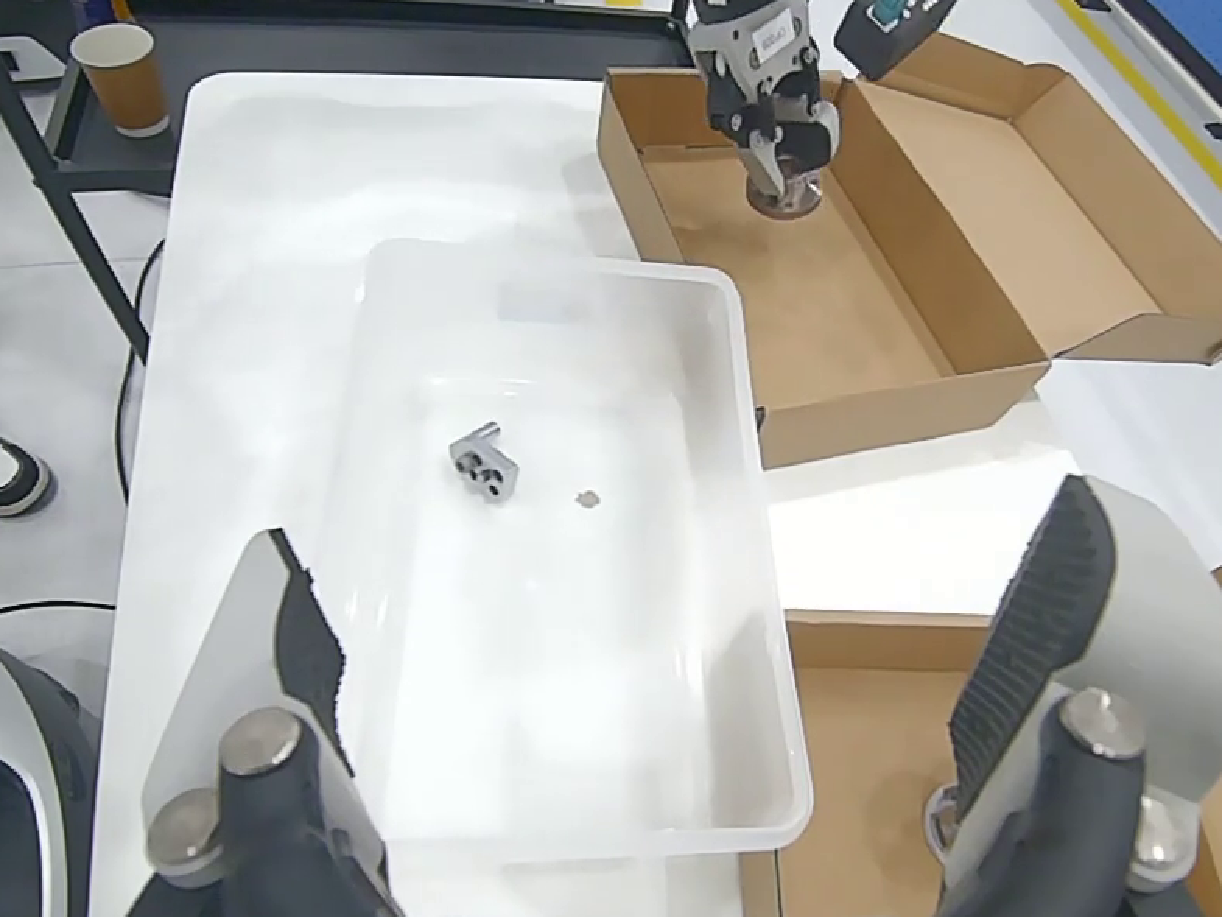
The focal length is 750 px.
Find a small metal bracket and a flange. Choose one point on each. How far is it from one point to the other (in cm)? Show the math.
Small metal bracket: pixel (480, 460), depth ~ 42.4 cm
Flange: pixel (786, 198), depth ~ 53.4 cm
Offset across the image ~ 26.4 cm
Depth offset = 53.4 - 42.4 = 11.0 cm
Total distance = sqrt(offset across the image**2 + depth offset**2) = sqrt(26.4**2 + 11.0**2) = 28.6 cm
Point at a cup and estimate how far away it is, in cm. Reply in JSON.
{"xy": [114, 78], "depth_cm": 75.0}
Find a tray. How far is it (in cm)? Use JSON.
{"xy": [721, 318], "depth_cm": 40.8}
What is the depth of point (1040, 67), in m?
0.661
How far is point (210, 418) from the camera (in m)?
0.402
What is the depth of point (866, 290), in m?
0.567
